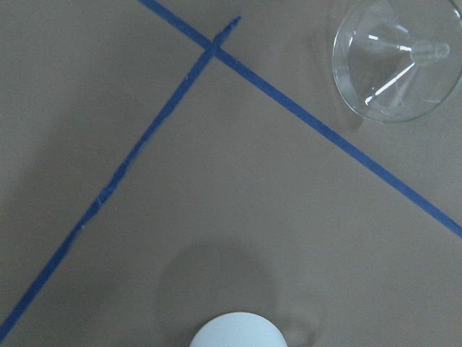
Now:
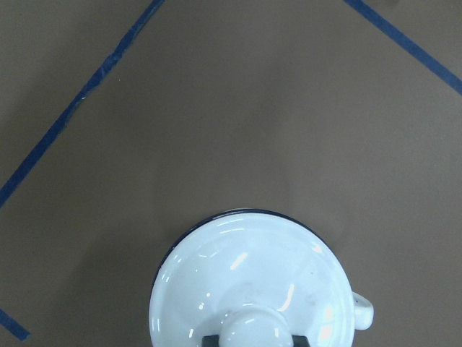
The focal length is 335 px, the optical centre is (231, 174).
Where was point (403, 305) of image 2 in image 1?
out of view
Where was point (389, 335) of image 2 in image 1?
out of view
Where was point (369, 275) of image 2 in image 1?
out of view
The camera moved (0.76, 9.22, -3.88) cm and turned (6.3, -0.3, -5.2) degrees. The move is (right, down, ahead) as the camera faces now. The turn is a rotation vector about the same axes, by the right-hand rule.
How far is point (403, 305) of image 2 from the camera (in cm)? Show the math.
Match in image 1: out of view, so can't triangulate
Depth by eye ≈ 28.3 cm
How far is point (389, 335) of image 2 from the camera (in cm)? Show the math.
Match in image 1: out of view, so can't triangulate
Depth by eye ≈ 28.1 cm
